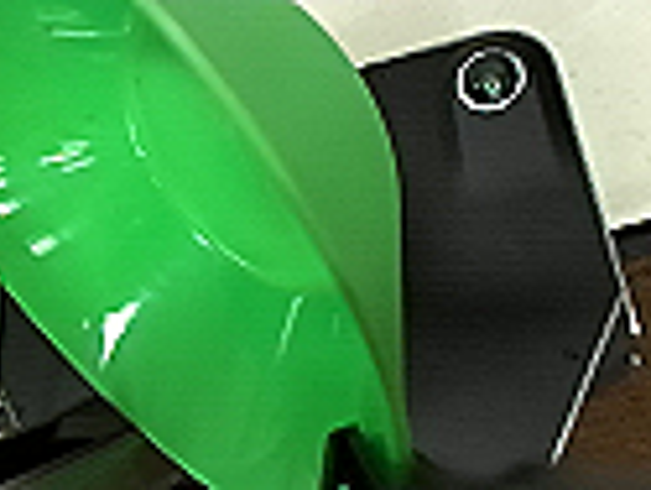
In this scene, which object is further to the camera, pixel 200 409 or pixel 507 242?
pixel 507 242

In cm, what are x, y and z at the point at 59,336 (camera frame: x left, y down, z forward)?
(11.3, 3.9, 19.2)

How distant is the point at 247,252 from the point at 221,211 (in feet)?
0.066

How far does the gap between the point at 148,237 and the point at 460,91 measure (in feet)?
1.050

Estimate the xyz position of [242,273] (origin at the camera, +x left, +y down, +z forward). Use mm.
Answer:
(35, 12, 196)

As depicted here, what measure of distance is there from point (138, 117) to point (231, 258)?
0.223ft

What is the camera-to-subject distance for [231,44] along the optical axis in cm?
9.4

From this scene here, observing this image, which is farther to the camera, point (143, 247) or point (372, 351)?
point (143, 247)

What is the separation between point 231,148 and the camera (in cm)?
16.7

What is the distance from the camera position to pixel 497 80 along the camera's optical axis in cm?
41.0

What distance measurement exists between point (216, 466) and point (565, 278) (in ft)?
1.013

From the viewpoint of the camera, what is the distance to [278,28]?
0.375 feet

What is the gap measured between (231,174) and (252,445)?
0.337ft

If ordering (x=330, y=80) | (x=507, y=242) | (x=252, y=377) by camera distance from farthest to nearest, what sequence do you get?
(x=507, y=242) > (x=252, y=377) > (x=330, y=80)

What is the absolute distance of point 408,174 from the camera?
16.85 inches

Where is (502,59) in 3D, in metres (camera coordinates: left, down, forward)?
(-0.149, -0.157, 0.410)

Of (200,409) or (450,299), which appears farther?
(450,299)

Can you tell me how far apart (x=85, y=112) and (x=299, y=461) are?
157mm

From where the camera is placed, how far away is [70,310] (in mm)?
193

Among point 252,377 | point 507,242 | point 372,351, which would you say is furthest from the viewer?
point 507,242

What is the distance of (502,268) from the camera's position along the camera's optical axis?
39.4 centimetres

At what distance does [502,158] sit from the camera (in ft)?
1.338

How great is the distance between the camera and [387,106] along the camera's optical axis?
44.4cm
